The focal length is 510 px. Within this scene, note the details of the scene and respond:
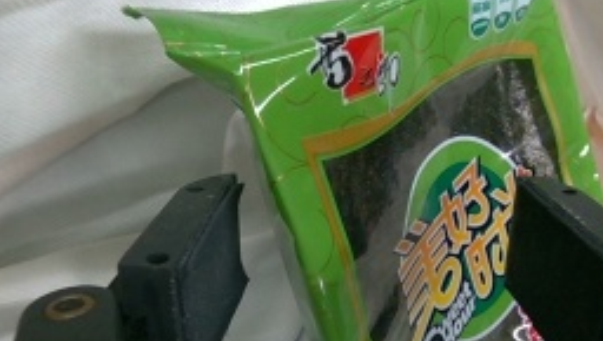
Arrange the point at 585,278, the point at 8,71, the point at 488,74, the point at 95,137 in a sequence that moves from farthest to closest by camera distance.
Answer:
the point at 95,137 > the point at 488,74 > the point at 8,71 > the point at 585,278

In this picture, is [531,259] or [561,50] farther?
[561,50]

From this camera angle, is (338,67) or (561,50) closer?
(338,67)

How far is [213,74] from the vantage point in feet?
0.272

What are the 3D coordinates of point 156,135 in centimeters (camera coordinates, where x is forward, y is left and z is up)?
(14.8, 4.0, 1.0)

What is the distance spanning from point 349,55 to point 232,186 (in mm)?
33

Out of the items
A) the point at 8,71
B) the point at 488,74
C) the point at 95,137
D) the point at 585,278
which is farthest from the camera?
the point at 95,137

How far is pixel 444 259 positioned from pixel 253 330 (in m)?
0.048

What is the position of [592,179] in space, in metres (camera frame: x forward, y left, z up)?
(0.144, -0.085, -0.003)

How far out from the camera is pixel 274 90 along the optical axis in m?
0.087

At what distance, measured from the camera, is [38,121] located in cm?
10.3

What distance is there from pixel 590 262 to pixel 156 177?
4.47 inches

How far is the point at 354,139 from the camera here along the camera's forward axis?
9.7 cm

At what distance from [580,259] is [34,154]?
0.122 metres

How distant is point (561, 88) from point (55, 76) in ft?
0.407

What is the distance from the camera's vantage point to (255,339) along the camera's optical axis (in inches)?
4.72

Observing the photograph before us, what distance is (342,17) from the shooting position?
9.6 centimetres

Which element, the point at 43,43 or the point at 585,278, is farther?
the point at 43,43

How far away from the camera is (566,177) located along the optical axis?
5.47 inches

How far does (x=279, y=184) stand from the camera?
0.288 feet

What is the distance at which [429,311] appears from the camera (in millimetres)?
110

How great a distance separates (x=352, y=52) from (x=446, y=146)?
35 mm

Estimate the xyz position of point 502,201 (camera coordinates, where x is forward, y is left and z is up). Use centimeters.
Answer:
(12.5, -5.1, -0.8)
